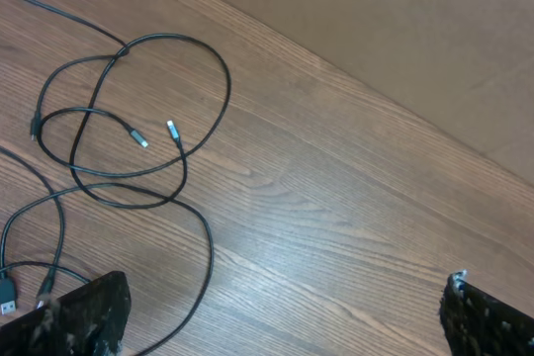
Query: If the gripper moves 4 in in the direction it points, is it still short of the small plug seen at (6, 288), or not?
Result: yes
Query: Test item: indicate whether the small plug seen at (6, 288) is located left or right of the gripper. Tell me briefly.
Result: Left, no doubt.
